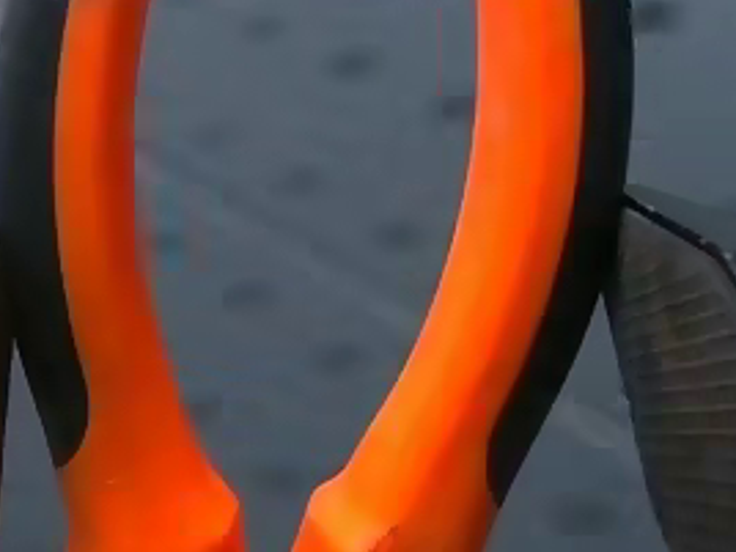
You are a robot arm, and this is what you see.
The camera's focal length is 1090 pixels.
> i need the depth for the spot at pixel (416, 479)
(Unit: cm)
8.9 cm
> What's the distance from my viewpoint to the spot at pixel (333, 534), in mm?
90 mm
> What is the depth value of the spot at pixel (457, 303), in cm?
9.1 cm
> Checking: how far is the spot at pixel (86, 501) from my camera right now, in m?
0.087 m
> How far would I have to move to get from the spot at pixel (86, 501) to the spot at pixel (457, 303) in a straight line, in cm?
3.4 cm
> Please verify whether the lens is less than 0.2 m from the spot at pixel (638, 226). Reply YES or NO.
YES
